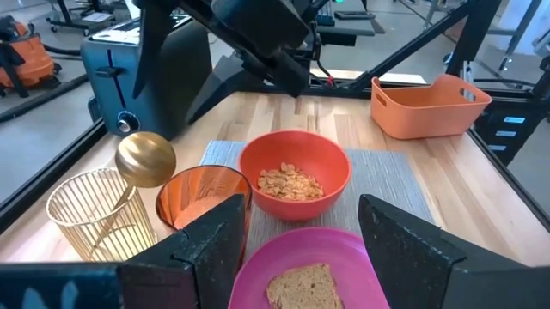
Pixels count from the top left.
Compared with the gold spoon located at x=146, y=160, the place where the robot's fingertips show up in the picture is lower.
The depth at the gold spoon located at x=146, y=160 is 24 cm.
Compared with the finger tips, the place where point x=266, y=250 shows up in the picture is lower.
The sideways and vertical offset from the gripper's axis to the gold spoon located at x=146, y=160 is 13 cm to the left and 3 cm down.
